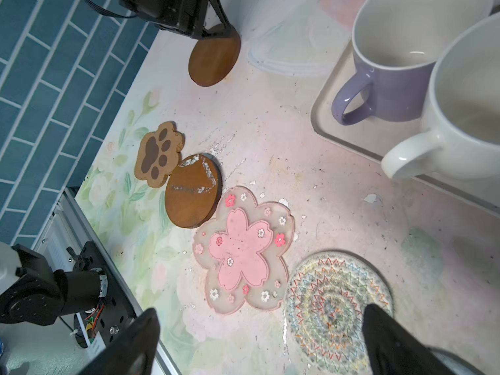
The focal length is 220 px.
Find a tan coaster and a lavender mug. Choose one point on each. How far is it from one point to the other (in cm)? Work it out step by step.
Tan coaster: at (161, 144), depth: about 41.3 cm
Lavender mug: at (412, 18), depth: about 20.0 cm
Difference across the image: about 32.4 cm
Depth difference = 41.3 - 20.0 = 21.3 cm
Straight-line distance = sqrt(difference across the image^2 + depth difference^2) = sqrt(32.4^2 + 21.3^2) = 38.8 cm
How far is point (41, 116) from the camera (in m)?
0.481
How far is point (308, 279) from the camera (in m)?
0.241
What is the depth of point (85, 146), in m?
0.564
